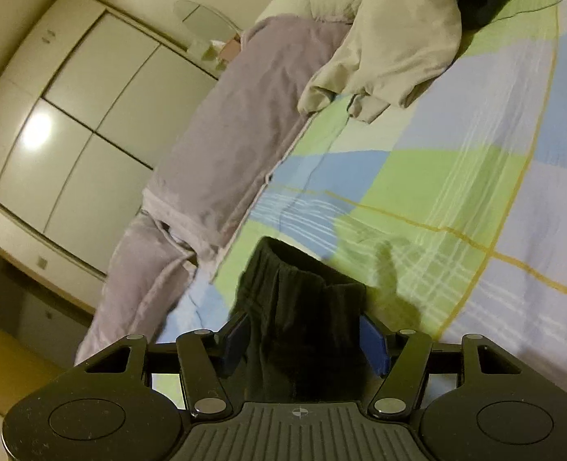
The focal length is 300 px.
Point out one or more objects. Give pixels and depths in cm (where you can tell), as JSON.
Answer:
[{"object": "shorts", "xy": [300, 300]}, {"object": "sheet", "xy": [484, 189], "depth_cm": 16.6}, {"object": "beige garment", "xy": [382, 42], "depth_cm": 33.5}]

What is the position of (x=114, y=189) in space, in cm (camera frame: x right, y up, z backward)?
(-115.6, 29.0, -186.9)

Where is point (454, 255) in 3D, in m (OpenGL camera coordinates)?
(0.103, -0.014, -0.165)

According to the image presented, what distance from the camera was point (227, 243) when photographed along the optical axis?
0.608 m

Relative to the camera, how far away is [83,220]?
181.9 centimetres

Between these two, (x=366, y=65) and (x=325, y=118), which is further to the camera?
(x=325, y=118)

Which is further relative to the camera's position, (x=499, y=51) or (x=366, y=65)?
(x=366, y=65)

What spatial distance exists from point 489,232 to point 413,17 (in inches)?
11.24

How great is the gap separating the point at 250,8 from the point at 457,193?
4.663 ft

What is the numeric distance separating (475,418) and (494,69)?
28.6 centimetres

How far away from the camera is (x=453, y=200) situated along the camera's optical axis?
187mm

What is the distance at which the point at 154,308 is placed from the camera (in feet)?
2.291

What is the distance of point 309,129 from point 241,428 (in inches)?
22.76

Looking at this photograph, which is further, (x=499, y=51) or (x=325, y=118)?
(x=325, y=118)

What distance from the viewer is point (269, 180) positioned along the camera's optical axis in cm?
60.8

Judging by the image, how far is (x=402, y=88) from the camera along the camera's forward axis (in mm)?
321

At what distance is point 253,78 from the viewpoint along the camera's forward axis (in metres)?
0.718

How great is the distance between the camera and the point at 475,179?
0.580 ft
